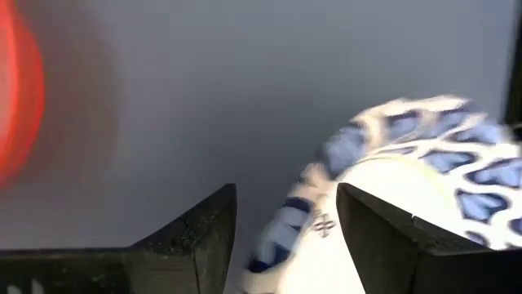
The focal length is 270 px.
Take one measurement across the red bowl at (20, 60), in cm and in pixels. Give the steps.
Real span: about 5.4 cm
Edges: (22, 20), (22, 167)
Span in the image = 167 - 20 = 147 px
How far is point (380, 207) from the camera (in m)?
0.081
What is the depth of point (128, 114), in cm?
11.3
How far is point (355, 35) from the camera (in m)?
0.151
